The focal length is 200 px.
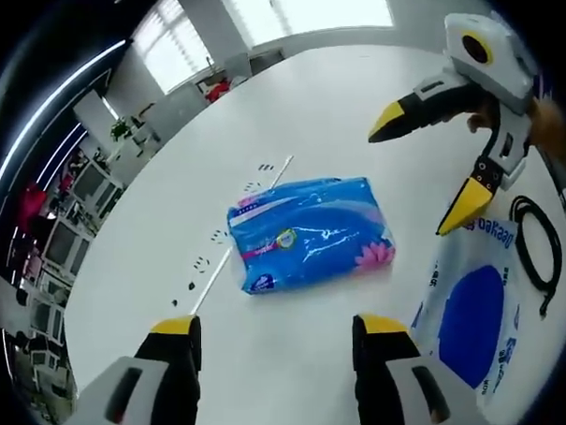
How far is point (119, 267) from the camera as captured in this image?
29.4 cm

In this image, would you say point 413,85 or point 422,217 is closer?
point 422,217

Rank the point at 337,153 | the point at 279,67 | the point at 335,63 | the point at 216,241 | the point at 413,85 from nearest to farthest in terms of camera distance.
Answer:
the point at 216,241
the point at 337,153
the point at 413,85
the point at 335,63
the point at 279,67

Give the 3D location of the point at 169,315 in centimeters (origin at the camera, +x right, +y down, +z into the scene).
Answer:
(-14.1, 12.4, 19.2)

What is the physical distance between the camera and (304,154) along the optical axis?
0.286 meters

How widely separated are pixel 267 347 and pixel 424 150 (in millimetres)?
310

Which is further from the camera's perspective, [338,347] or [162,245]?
[162,245]

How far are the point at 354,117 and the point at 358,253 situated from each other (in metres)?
0.282

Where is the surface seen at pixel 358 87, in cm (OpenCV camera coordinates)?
(19.4, -32.6, 41.0)

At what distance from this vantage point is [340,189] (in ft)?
0.491

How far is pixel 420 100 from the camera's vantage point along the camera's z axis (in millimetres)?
123

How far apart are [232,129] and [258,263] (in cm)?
39.4

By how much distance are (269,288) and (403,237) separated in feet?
0.438

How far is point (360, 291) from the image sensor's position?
149 millimetres

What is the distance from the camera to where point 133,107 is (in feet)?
11.321

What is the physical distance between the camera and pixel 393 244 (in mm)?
133

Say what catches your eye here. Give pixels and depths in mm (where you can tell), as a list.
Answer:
- white table [332,101]: 385 mm
- blue disc [472,321]
- black cable [538,246]

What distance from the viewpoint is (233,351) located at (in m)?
0.148
